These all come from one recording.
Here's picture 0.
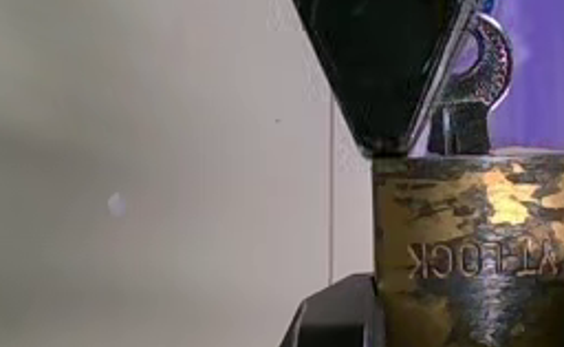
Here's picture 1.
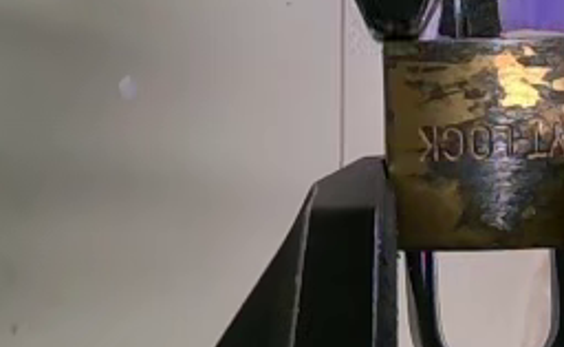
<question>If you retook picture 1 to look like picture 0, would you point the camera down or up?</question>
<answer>up</answer>
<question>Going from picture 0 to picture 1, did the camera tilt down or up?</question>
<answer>down</answer>
